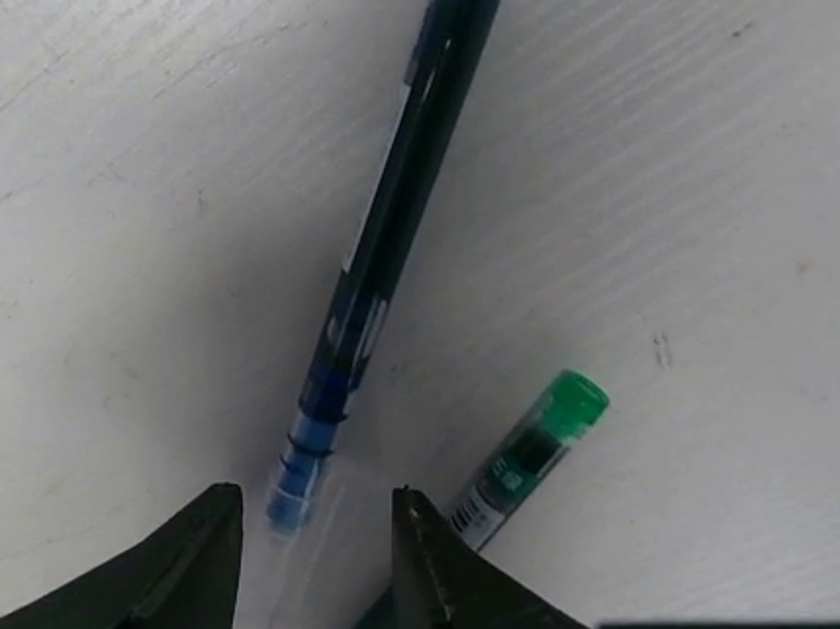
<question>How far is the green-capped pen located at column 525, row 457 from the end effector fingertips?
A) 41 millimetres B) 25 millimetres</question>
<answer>A) 41 millimetres</answer>
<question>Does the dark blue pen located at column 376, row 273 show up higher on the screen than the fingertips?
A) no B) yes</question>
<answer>B) yes</answer>
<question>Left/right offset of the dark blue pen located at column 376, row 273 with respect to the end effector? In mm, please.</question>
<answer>Right by 11 millimetres.</answer>
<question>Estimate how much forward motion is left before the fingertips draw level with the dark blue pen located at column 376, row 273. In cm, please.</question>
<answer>1.8 centimetres.</answer>
